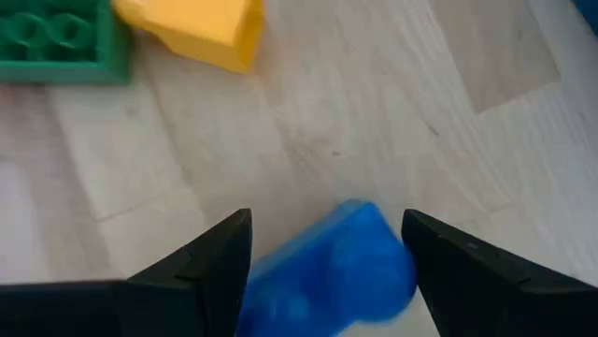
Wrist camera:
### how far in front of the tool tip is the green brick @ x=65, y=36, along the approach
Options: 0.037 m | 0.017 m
0.037 m

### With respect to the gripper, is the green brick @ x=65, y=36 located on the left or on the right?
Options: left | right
left

